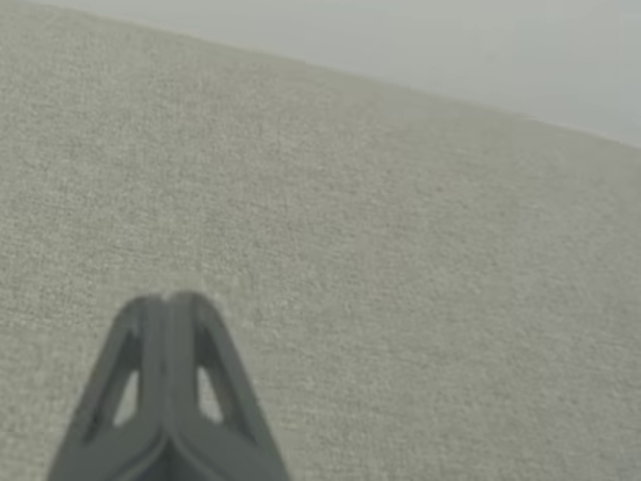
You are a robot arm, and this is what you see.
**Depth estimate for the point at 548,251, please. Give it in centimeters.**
37.3 centimeters.

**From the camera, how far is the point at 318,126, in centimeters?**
40.6 centimeters.

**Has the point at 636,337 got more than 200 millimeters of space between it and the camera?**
Yes.

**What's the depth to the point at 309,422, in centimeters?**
24.5 centimeters.

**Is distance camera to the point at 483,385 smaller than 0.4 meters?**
Yes.

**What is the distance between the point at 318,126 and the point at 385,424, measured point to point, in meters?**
0.190 meters.

